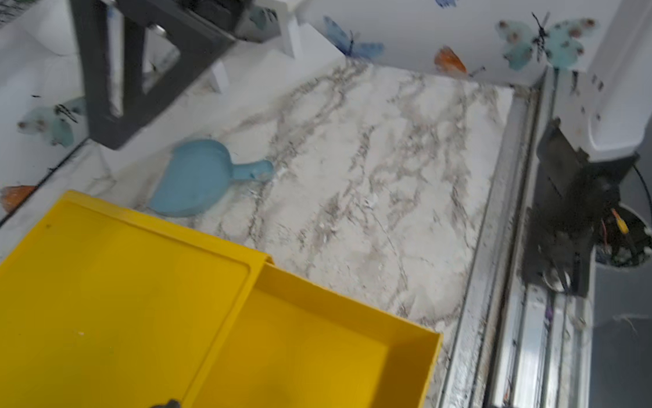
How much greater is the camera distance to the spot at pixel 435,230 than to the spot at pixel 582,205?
13.0 centimeters
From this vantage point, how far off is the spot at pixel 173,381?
23.8 centimeters
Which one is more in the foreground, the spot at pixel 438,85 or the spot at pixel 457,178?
the spot at pixel 457,178
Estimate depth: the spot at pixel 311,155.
62.5 centimeters
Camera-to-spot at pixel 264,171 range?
59.5 centimeters
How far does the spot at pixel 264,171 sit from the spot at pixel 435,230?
26.2 centimeters
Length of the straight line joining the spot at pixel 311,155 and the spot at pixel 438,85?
26.2 centimeters
